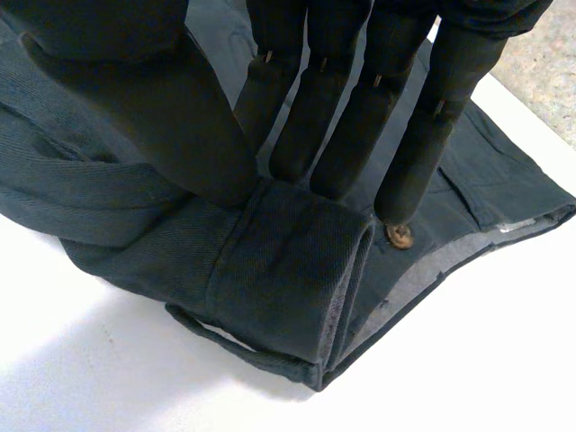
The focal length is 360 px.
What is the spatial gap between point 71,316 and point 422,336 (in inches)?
6.31

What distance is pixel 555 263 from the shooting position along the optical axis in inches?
10.71

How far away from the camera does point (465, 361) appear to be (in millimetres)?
187

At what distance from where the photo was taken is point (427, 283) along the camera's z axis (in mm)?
200

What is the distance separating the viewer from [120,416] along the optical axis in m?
0.114

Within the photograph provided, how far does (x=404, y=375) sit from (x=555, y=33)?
2.042 ft

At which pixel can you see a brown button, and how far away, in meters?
(399,237), 0.202 meters

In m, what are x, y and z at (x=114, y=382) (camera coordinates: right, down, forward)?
(-0.057, 0.057, 0.118)

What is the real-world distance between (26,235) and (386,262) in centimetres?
16.4

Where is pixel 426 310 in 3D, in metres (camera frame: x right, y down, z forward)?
(0.077, 0.053, 0.193)

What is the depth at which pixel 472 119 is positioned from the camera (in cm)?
36.7

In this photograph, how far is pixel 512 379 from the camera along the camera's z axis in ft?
0.635

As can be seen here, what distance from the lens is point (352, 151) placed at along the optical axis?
14.1 centimetres

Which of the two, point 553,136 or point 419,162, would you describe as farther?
point 553,136

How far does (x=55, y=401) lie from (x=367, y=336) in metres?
0.126

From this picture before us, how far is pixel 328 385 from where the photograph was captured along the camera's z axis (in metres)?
0.148

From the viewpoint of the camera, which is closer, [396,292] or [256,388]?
[256,388]

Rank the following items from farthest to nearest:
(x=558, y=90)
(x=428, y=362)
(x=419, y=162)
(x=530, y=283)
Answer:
1. (x=558, y=90)
2. (x=530, y=283)
3. (x=428, y=362)
4. (x=419, y=162)
